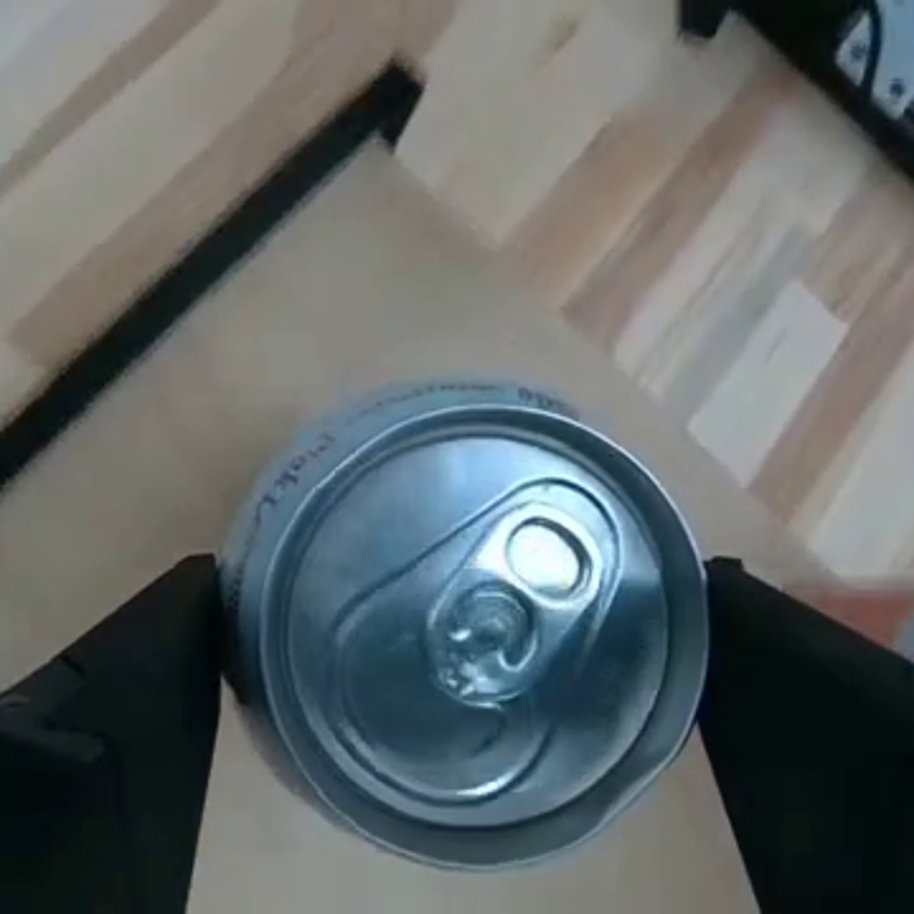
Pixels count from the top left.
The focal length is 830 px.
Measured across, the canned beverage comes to 6.0 cm.
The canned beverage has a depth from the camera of 10.0 cm.
